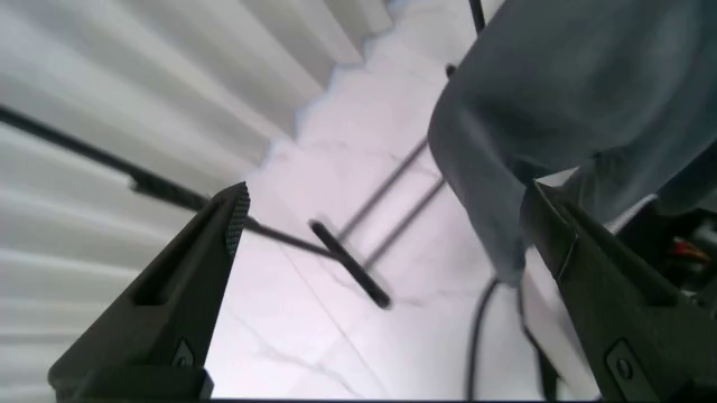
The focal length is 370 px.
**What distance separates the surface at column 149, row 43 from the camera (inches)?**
40.0 in

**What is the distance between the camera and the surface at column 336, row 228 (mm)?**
1254 mm

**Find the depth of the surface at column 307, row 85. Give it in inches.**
56.3 in

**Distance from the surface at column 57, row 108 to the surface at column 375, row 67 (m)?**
1.026 m

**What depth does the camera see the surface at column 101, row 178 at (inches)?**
45.4 in

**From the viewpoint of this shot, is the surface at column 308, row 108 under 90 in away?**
Yes

